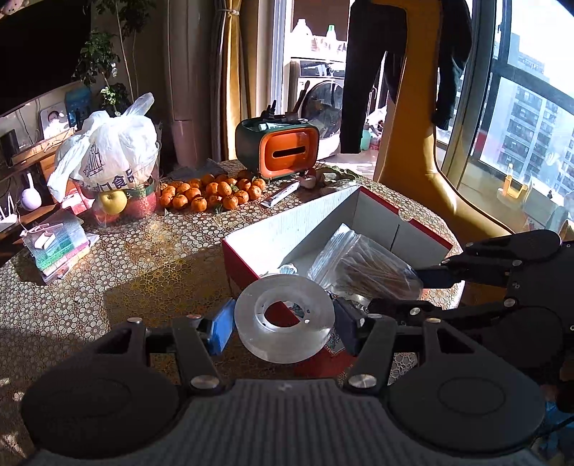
Q: Along the viewing direction, how far away is the spot at pixel (500, 243), in cm?
A: 15.5 centimeters
Q: At what distance from the camera does the spot at pixel (325, 138) appear, in cm?
A: 206.9 centimeters
Q: Roughly how far is the spot at pixel (296, 285) from the spot at pixel (140, 268) in the actual scene, in cm?
A: 39.8 centimeters
Q: If I'm looking through this camera, how far away is the spot at pixel (270, 33), in cm?
A: 124.7 centimeters
